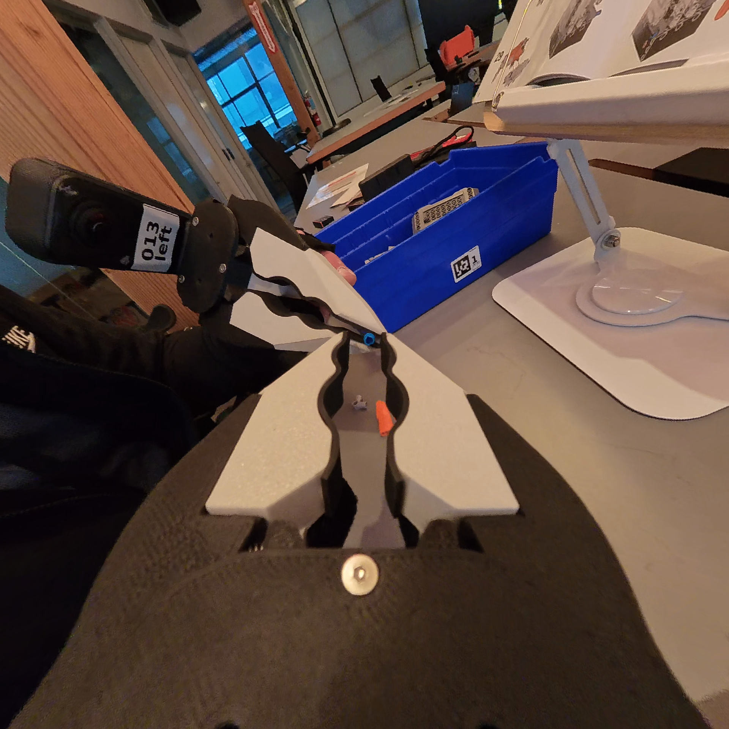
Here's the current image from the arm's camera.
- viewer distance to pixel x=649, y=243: 12 in
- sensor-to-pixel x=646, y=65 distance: 6 in
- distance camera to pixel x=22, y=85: 17 in
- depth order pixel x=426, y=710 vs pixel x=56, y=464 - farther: pixel x=56, y=464
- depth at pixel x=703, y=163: 15 in
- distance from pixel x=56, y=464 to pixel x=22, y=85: 22 in
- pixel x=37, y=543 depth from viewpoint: 8 in
